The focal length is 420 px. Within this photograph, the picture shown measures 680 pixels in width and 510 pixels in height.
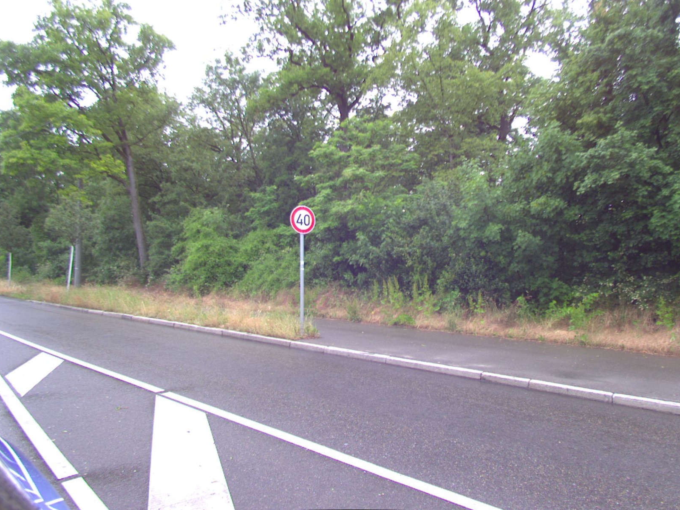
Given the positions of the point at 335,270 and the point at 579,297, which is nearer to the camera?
the point at 579,297

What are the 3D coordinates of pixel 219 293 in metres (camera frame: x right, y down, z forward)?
(-5.70, 1.77, 20.26)

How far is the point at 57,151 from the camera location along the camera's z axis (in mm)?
24197

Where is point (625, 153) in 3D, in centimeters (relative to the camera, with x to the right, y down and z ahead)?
(641, -221, 925)

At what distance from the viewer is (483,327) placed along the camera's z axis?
10760mm

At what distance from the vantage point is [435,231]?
12.9 meters

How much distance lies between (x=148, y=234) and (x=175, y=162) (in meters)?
5.19

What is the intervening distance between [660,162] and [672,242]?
1.90 metres

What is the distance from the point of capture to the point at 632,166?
893 cm

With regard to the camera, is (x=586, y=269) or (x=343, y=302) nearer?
(x=586, y=269)

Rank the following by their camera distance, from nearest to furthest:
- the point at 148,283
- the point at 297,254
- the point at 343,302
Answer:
the point at 343,302, the point at 297,254, the point at 148,283

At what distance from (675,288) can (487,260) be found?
4.46 meters

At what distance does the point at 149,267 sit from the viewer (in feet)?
95.1

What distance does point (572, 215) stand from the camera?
10365 millimetres

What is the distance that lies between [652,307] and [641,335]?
44.2 inches

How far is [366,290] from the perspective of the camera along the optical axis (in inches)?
611

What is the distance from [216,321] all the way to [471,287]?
718cm

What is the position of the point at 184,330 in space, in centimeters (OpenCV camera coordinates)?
(-399, 190, 1105)

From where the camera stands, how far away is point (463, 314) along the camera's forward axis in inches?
457

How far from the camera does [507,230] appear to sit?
12207 millimetres

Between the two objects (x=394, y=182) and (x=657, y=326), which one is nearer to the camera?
(x=657, y=326)

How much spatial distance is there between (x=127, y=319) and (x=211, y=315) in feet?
12.5

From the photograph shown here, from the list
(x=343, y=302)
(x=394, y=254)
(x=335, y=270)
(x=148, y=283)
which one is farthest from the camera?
(x=148, y=283)
